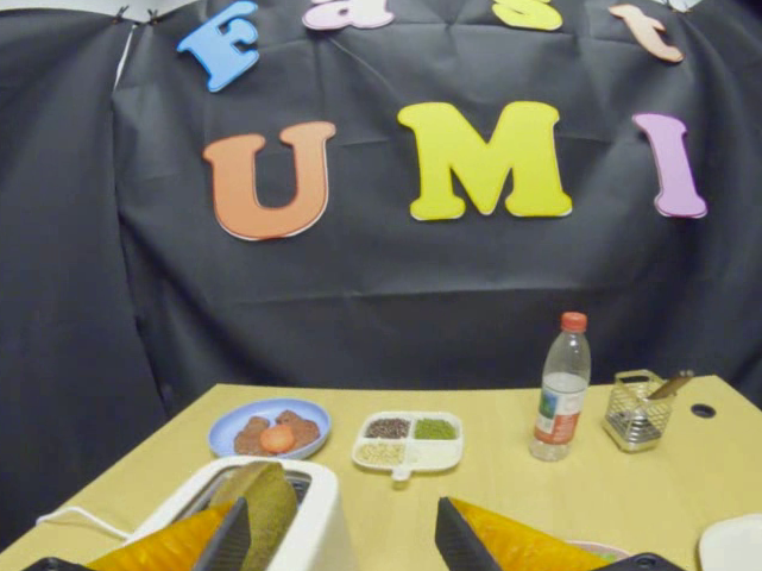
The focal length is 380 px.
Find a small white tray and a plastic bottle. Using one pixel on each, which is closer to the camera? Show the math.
Small white tray: pixel (430, 456), depth: about 49.5 cm
Plastic bottle: pixel (567, 363), depth: about 42.2 cm
Comparison: 42.2 < 49.5
Closer: plastic bottle
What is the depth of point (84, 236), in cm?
69.1
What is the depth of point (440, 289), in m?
0.782
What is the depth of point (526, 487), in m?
0.417
